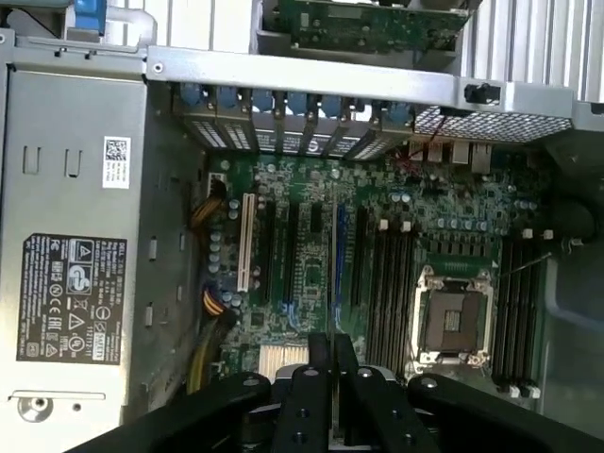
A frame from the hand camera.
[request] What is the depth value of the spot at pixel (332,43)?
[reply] The depth is 32.8 centimetres.
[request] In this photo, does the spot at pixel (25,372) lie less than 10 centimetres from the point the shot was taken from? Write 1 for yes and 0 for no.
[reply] 0
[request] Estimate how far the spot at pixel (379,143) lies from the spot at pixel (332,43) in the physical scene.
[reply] ~12.4 centimetres
